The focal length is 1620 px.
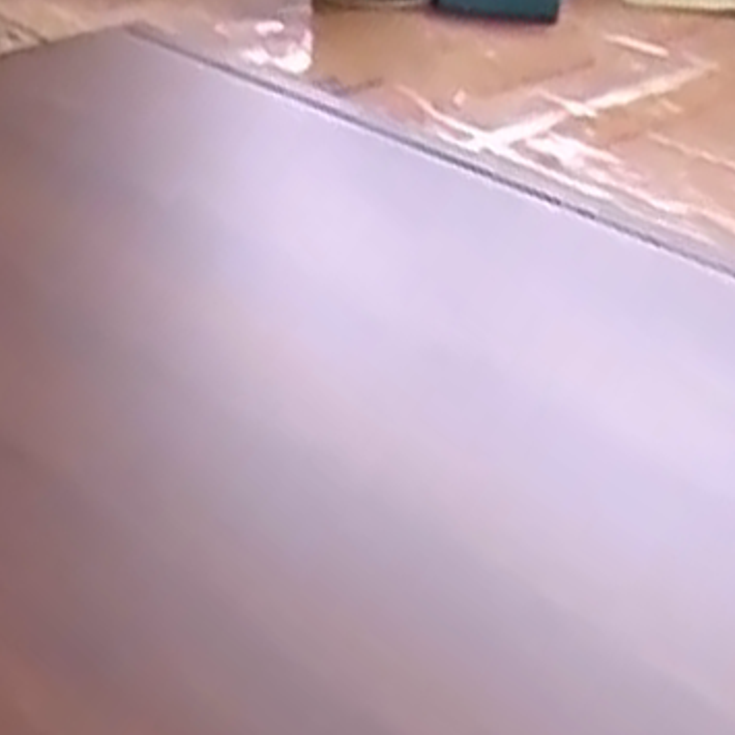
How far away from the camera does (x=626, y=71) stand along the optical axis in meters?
0.84

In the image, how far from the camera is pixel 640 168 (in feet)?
2.43

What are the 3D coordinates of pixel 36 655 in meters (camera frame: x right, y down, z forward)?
(-0.151, 0.131, 0.734)

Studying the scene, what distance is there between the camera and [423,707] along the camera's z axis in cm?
65.4

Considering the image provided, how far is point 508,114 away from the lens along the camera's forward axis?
2.609 feet

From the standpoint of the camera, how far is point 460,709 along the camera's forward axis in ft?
2.13

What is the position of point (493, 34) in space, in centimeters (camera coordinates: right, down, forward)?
(6.9, -18.3, 88.6)

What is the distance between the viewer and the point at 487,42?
0.87 m

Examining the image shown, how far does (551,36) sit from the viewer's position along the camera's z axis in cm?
88.3

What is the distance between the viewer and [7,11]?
877mm

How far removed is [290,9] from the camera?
3.118ft

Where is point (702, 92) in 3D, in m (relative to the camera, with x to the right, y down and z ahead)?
(0.166, -0.137, 0.805)
